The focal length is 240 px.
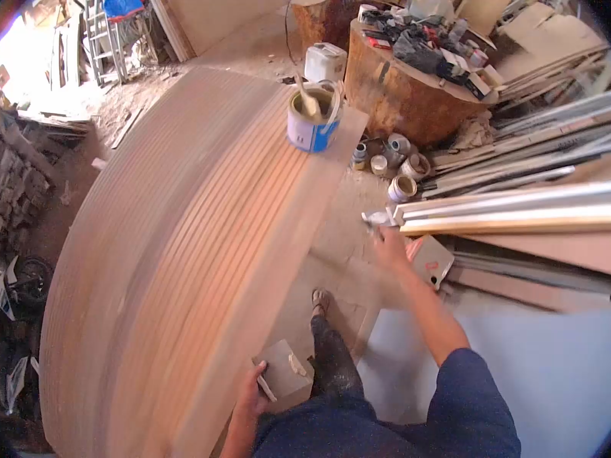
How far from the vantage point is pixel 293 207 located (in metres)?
0.663

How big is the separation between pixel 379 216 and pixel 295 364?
118.5 cm

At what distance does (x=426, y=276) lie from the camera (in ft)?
3.710

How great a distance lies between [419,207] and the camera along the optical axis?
1371 mm

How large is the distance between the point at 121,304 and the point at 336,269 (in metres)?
1.144

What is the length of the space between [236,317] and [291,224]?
0.289 meters

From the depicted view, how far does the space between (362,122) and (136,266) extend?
34.82 inches

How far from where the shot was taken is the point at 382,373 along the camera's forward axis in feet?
2.885

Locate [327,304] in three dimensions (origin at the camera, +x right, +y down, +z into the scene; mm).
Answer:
(117, 402, 1207)

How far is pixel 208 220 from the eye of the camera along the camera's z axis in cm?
62.1

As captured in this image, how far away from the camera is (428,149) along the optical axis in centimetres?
131.3

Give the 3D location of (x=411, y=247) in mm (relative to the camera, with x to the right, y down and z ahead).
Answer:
(596, 102, 1230)

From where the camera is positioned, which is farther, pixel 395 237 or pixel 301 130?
pixel 301 130

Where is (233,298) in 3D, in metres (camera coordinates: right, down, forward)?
(-0.186, 0.178, 0.570)

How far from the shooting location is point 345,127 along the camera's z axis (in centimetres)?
74.0

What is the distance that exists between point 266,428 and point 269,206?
1.850 ft

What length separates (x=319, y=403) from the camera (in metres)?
0.453

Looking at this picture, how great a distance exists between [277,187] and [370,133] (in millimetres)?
1037

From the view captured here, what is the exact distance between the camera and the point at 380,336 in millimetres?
1097
